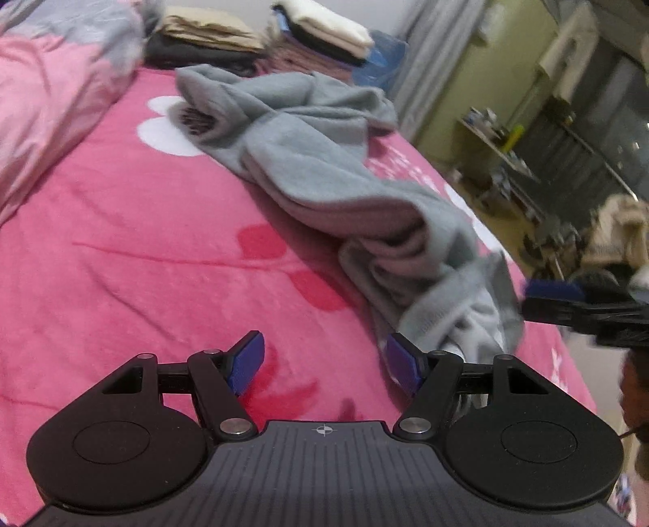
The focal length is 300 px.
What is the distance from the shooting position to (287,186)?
0.835ft

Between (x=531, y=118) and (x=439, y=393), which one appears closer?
(x=439, y=393)

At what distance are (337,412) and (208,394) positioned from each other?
12.7cm

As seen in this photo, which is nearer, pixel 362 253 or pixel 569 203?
pixel 362 253

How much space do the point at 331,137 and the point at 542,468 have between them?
0.398 m

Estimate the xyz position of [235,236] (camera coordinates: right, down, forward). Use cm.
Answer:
(-7.7, -2.9, 24.9)

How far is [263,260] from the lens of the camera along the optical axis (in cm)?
24.4

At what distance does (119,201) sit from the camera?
0.212 m

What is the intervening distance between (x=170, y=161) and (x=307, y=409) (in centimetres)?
26.5

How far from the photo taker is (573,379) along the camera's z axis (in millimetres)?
308

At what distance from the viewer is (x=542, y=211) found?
2.316 m

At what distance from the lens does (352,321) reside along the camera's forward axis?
9.39 inches

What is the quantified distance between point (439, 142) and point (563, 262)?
113.6 cm

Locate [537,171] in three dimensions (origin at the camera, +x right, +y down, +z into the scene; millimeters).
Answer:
(1951, -919, 2246)

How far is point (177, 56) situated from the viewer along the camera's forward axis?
1.440 ft

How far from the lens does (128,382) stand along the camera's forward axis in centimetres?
7.8

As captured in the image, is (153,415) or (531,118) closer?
(153,415)
